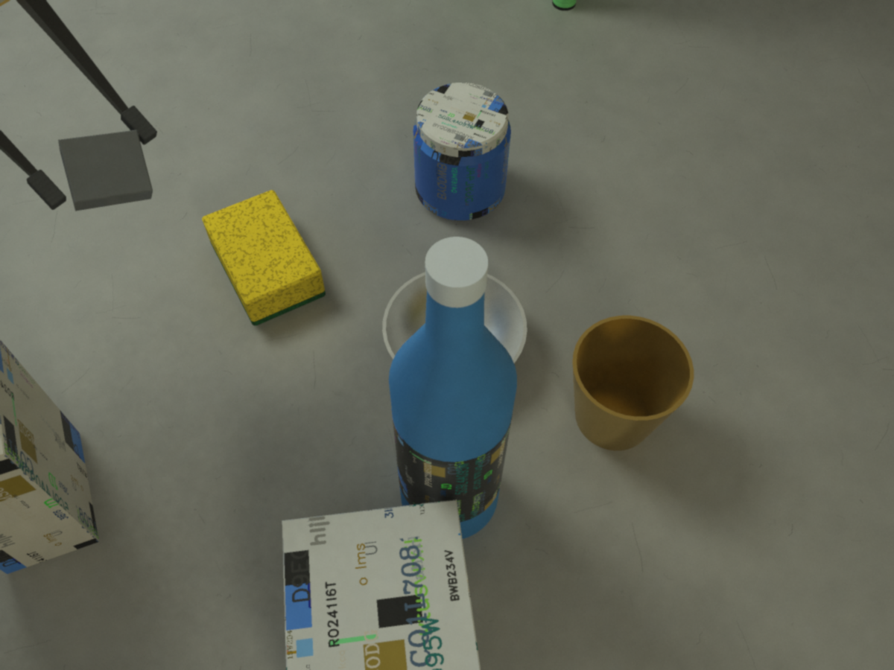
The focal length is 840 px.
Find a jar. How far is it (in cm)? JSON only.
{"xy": [461, 150], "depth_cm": 71.9}
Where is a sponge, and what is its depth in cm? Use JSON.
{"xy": [264, 257], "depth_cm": 72.9}
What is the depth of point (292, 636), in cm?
50.4
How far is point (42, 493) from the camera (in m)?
0.55
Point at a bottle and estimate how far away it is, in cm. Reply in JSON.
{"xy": [453, 392], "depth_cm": 46.0}
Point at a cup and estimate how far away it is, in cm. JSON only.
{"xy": [628, 380], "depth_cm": 69.7}
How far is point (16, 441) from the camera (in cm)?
52.2
